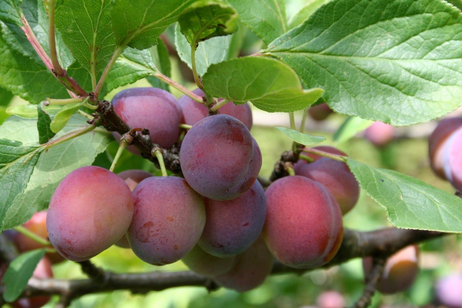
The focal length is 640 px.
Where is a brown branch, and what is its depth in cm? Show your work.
Location: (137, 139)
Edges: (98, 108), (180, 169)
Apparent size = sqrt((180 - 98)^2 + (169 - 108)^2) = 102 px
True size ≈ 5.0 cm
Depth = focal length * true size / apparent size = 640 * 5.0 / 102 = 31.4 cm
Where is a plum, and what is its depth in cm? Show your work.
Location: (88, 213)
Edges: (62, 255), (114, 173)
Apparent size = sqrt((114 - 62)^2 + (255 - 173)^2) = 97 px
True size ≈ 4.3 cm
Depth = focal length * true size / apparent size = 640 * 4.3 / 97 = 28.4 cm
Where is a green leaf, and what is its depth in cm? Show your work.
Location: (259, 84)
Edges: (204, 74), (319, 96)
Apparent size = sqrt((319 - 204)^2 + (96 - 74)^2) = 117 px
True size ≈ 4.9 cm
Depth = focal length * true size / apparent size = 640 * 4.9 / 117 = 26.8 cm
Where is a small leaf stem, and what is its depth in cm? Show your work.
Location: (70, 136)
Edges: (44, 146), (97, 125)
Apparent size = sqrt((97 - 44)^2 + (146 - 125)^2) = 57 px
True size ≈ 2.8 cm
Depth = focal length * true size / apparent size = 640 * 2.8 / 57 = 31.4 cm
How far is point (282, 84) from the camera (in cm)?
26.3
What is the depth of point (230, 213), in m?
0.316
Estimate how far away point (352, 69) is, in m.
0.318
